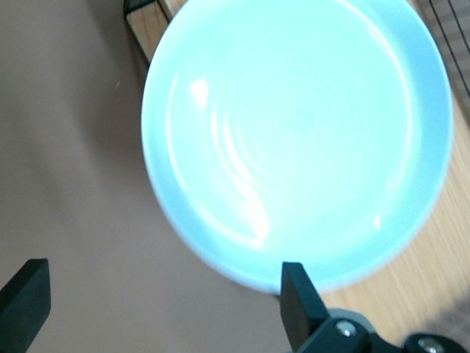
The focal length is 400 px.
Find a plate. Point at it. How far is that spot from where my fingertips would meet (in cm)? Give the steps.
Where the fingertips would meet: pixel (169, 271), depth ≈ 16.4 cm
Plate: pixel (295, 117), depth ≈ 22.2 cm
Ahead = object depth - fingertip depth = 22.2 - 16.4 = 5.8 cm
Right of the fingertips ≈ 6.7 cm
Down from the fingertips ≈ -6.5 cm
Distance = √(ahead² + right² + down²) = √(5.8² + 6.7² + (-6.5)²) = 11.0 cm
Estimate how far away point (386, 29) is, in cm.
21.7
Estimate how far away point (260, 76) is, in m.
0.22
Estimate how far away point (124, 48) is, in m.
0.37
